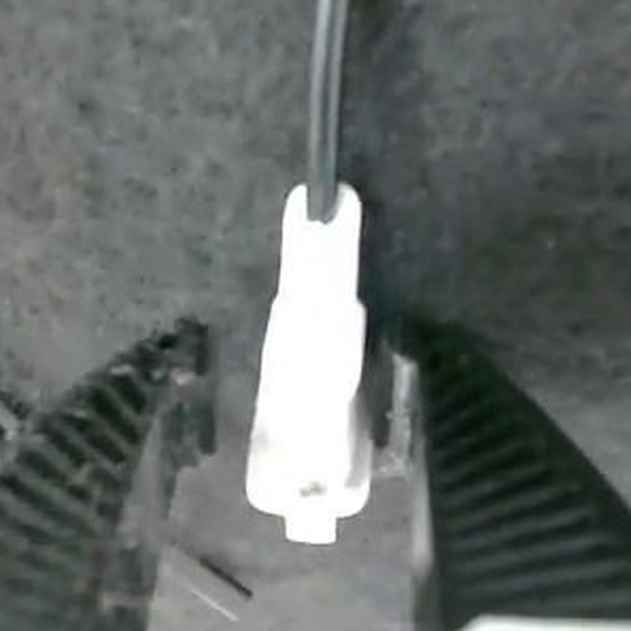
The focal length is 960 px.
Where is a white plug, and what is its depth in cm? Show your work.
Pixel: (309, 468)
Edges: (262, 364), (362, 364)
Apparent size = 362 - 262 = 100 px
True size ≈ 1.2 cm
Depth = focal length × true size / apparent size = 960 × 1.2 / 100 = 11.5 cm
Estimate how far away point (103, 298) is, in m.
0.13
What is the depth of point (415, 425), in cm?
10.9
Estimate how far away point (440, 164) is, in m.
0.10
